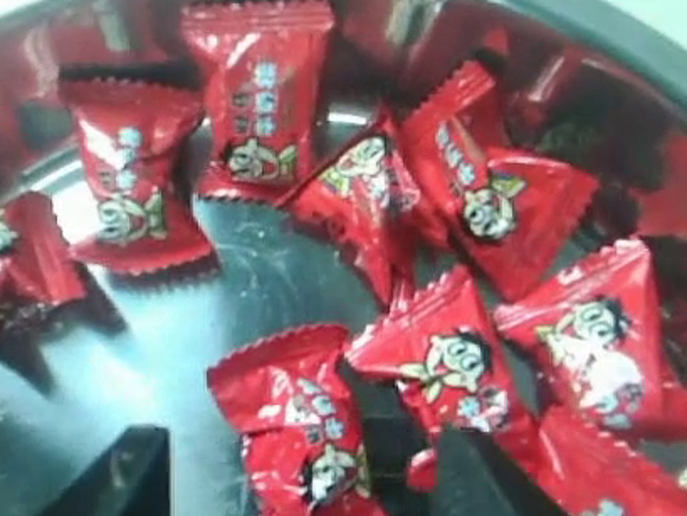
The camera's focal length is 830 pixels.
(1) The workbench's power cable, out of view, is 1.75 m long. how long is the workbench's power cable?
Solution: 1.75 m
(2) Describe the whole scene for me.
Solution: Several small candies in shiny red wrappers sit in a round, reflective metal bowl. The wrappers have a cartoon character and pale lettering printed on them. Two dark gripper fingers poke in at the bottom edge.
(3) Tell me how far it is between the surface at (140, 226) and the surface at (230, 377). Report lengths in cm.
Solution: 3.5 centimetres
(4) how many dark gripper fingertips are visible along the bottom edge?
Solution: Two
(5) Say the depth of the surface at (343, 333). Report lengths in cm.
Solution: 15.8 centimetres
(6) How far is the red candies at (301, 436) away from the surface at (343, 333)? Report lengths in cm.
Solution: 2.1 centimetres
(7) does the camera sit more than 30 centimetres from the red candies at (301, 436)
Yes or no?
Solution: No
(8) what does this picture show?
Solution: A wrist-camera view of red-wrapped candies with cartoon faces lying in a shiny metal dish, with dark gripper tips at the bottom.
